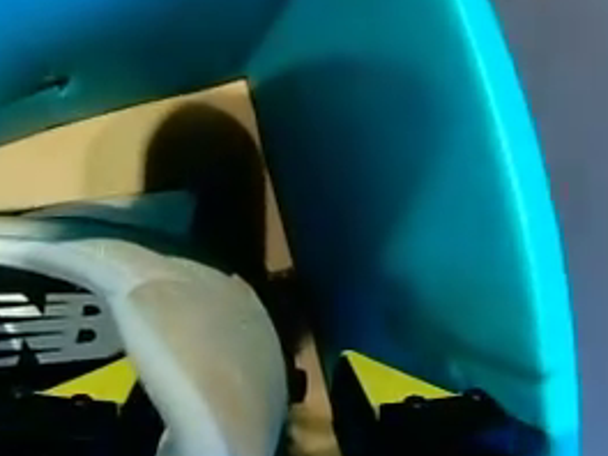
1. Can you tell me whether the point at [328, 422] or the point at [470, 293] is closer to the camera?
the point at [470, 293]
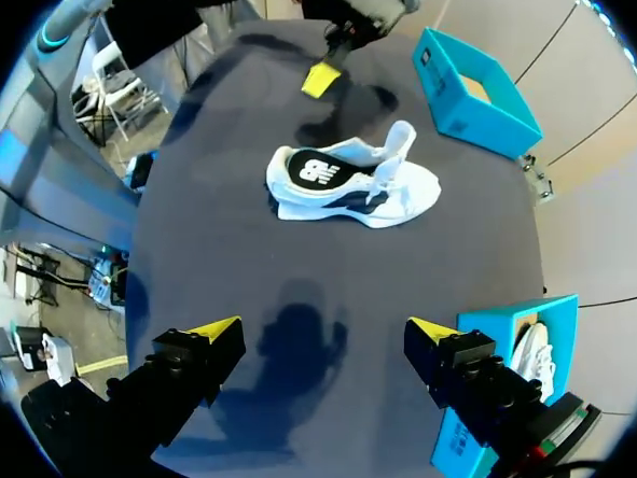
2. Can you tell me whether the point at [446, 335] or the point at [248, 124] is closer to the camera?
the point at [446, 335]
